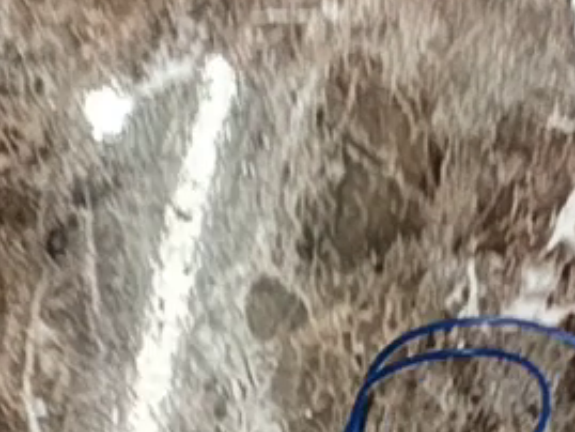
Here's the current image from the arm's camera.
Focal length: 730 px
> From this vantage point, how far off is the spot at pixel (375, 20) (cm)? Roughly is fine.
Depth: 21 cm.
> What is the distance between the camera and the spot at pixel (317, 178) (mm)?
Close to 197 mm.
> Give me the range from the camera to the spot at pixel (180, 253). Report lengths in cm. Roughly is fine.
That's 20 cm.
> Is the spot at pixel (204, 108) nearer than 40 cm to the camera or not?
Yes
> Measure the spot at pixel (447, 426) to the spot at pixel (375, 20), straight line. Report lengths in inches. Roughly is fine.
Just about 5 in.
